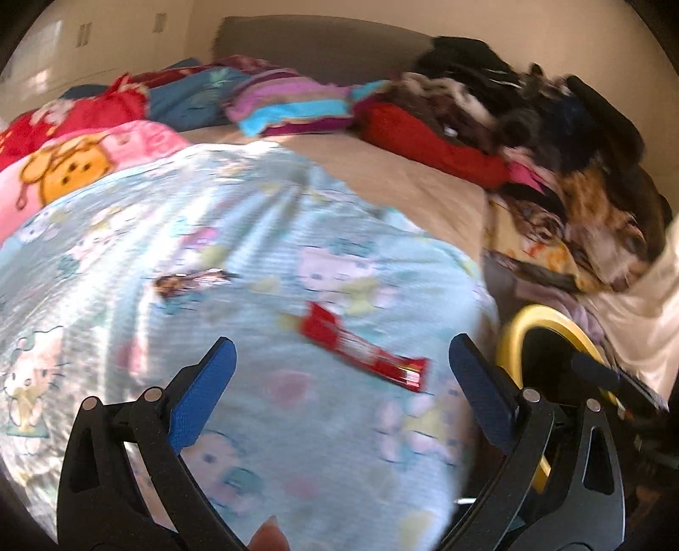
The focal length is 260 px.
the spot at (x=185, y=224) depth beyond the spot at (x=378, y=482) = 129 millimeters
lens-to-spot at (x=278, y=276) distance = 254 millimeters
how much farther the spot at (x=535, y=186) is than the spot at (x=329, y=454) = 527 millimeters
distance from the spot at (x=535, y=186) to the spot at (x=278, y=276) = 880 millimeters
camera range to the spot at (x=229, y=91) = 620 millimeters
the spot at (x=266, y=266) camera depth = 255 millimeters
